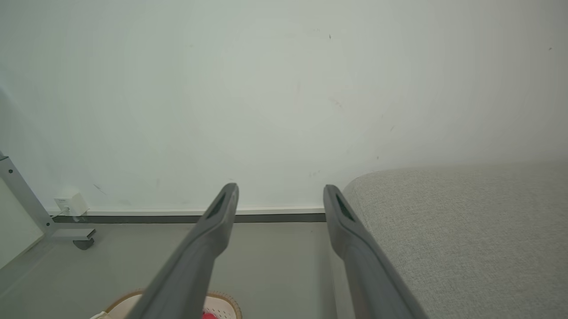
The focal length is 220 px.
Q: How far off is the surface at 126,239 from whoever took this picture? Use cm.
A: 82.8 cm
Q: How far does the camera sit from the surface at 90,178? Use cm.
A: 81.2 cm
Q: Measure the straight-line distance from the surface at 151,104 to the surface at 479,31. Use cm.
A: 89.2 cm
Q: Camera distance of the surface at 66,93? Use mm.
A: 651 mm
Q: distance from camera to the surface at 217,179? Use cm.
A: 76.6 cm
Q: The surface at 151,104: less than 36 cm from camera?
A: No
